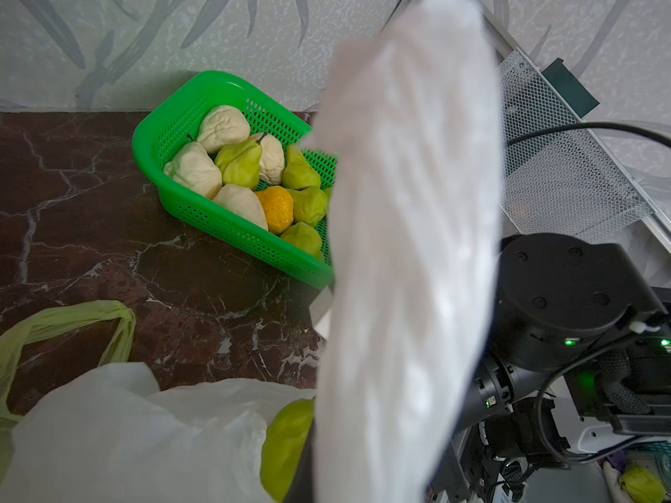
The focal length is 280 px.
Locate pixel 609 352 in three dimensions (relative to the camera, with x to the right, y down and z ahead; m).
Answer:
(0.171, 0.059, 0.174)

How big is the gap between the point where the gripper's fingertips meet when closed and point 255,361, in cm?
30.5

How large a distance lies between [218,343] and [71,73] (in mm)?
395

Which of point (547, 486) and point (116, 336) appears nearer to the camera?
point (116, 336)

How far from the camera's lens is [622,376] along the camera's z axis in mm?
174

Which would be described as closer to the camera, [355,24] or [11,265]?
[11,265]

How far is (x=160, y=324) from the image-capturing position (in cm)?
33.0

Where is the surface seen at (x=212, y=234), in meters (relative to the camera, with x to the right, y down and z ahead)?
(-0.175, -0.023, 0.404)

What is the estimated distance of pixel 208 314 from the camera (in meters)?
0.364

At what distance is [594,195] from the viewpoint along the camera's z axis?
0.538 meters

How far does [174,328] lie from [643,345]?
0.421 metres

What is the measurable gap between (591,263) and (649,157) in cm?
59.3

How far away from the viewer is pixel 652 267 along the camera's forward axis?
54.8 cm

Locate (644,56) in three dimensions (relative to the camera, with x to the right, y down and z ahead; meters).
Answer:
(0.535, -0.316, 0.480)

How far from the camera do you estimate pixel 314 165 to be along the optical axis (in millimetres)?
550

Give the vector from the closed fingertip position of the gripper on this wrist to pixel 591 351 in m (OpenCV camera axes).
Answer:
(0.144, 0.003, 0.063)

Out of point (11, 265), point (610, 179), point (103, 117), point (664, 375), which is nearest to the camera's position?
point (664, 375)

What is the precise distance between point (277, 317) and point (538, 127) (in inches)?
22.63

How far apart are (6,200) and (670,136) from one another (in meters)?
0.971

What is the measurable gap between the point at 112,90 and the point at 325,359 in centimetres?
55.1

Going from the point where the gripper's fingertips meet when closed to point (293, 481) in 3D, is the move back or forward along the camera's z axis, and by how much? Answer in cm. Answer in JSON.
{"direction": "back", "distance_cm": 3.3}

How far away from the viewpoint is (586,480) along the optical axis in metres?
0.636

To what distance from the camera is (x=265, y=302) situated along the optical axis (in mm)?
417

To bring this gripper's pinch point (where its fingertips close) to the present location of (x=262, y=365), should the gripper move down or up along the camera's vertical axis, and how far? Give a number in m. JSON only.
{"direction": "down", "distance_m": 0.090}

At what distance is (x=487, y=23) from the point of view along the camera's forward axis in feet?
1.879

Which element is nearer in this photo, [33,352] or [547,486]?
[33,352]

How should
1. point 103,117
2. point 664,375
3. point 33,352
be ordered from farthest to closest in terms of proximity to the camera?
1. point 103,117
2. point 33,352
3. point 664,375
